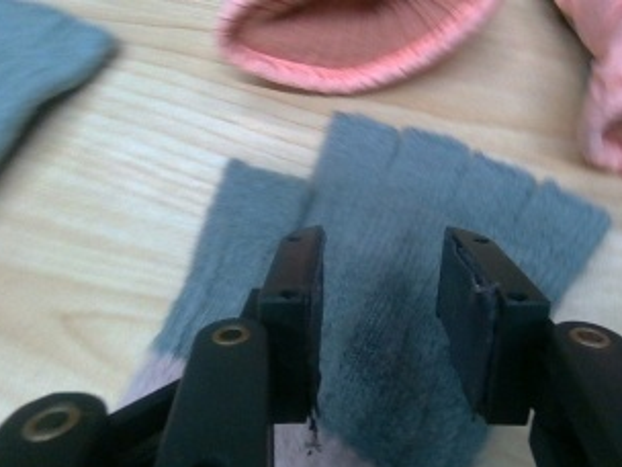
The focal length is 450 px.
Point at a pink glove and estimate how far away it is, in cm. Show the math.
Pixel: (334, 46)
Opposite edges: (221, 47), (455, 47)
Apparent span = 455 - 221 = 234 px
Physical span ≈ 8.0 cm
Depth = focal length × physical span / apparent span = 450 × 8.0 / 234 = 15.4 cm
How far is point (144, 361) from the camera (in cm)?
13.2
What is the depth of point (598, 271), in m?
0.14
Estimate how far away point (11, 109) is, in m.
0.16
